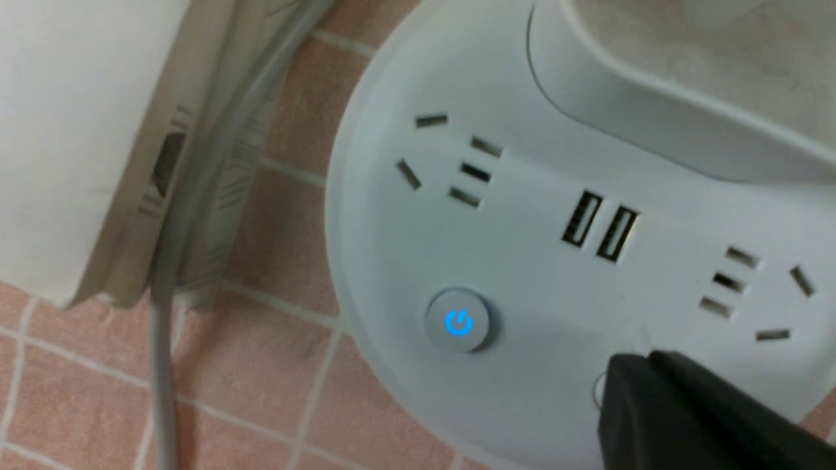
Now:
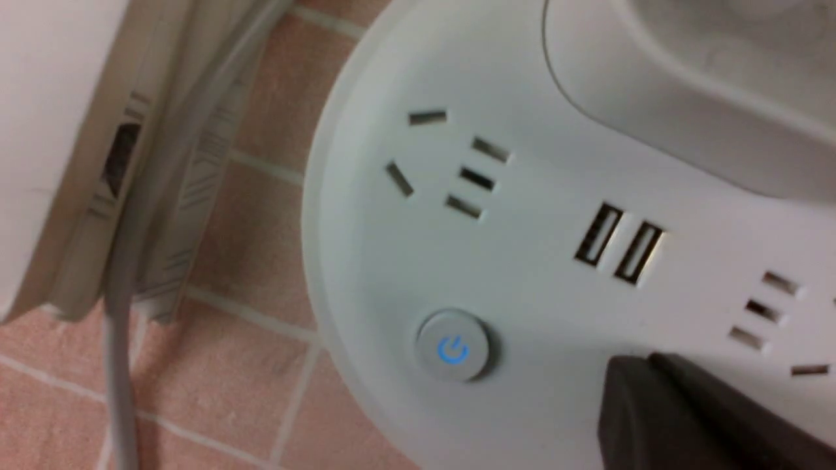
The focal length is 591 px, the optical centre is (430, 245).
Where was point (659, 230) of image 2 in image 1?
[635, 213]
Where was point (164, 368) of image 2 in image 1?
[201, 354]
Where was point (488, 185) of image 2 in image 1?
[485, 178]
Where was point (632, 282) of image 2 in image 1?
[613, 260]
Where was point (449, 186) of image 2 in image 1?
[452, 179]
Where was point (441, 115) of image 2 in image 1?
[443, 118]
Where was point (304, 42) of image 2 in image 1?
[324, 62]
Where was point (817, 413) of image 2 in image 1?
[782, 374]
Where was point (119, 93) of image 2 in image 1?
[168, 105]
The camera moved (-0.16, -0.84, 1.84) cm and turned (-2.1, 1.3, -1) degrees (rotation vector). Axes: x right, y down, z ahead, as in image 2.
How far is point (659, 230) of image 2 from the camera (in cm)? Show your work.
Match in image 1: (635, 213)
Lens distortion: small
Corrected for the turn = (635, 213) rotated by (2.1, -1.3, 1) degrees = (621, 195)
Disparity in x = 621 - 659 = -38 px
Pixels from centre = 621 - 430 = 191 px
Depth = (focal length * move right - pixels from centre * move ahead) / disparity = (591 * (-0.16) - 191 * 1.84) / (-38) = (-94.56 - 351.44) / (-38) = -446 / (-38) = 11.7 cm
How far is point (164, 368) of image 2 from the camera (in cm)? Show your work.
Match in image 1: (201, 354)
Lens distortion: small
Corrected for the turn = (201, 354) rotated by (2.1, -1.3, 1) degrees = (185, 329)
Disparity in y = 329 - 368 = -39 px
Pixels from centre = 329 - 245 = 84 px
Depth = (focal length * move down - pixels from centre * move ahead) / disparity = (591 * (-0.84) - 84 * 1.84) / (-39) = (-496.44 - 154.56) / (-39) = -651 / (-39) = 16.7 cm
